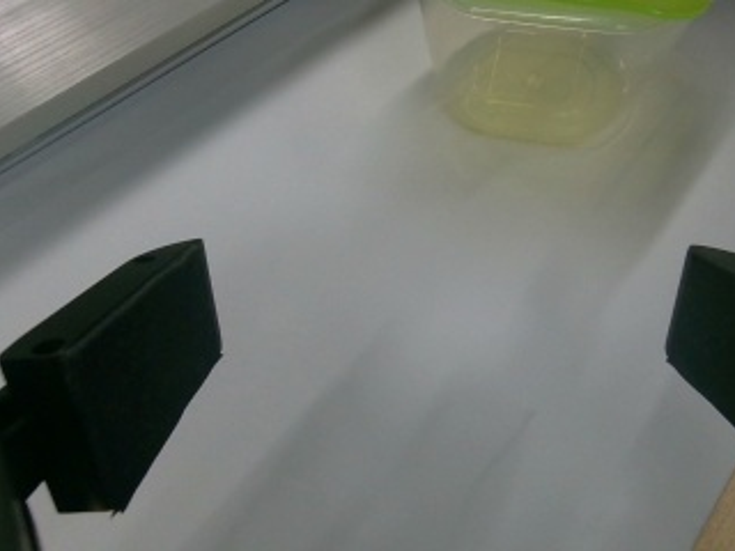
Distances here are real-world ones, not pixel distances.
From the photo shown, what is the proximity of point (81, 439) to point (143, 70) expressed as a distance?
0.585 feet

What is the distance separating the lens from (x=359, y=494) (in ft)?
0.39

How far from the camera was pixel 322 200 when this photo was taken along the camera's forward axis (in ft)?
0.55

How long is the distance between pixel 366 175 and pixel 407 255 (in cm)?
3.6

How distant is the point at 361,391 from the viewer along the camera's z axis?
133 mm

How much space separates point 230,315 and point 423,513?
0.08 metres

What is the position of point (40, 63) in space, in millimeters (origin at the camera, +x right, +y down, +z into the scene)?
(-124, -81, 198)

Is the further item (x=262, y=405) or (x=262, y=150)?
(x=262, y=150)

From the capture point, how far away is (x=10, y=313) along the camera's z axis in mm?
158

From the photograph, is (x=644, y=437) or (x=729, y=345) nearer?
(x=729, y=345)

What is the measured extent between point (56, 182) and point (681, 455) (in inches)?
8.43

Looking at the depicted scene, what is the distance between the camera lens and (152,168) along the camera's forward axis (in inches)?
7.25

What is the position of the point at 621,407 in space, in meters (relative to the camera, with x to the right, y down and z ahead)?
(0.066, 0.034, 0.123)

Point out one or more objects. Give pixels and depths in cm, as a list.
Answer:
- tub (543, 70): 19.2 cm

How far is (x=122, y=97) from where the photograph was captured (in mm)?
204

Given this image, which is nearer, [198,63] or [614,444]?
[614,444]

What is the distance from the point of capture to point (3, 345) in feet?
0.50

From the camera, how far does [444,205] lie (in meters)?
0.16
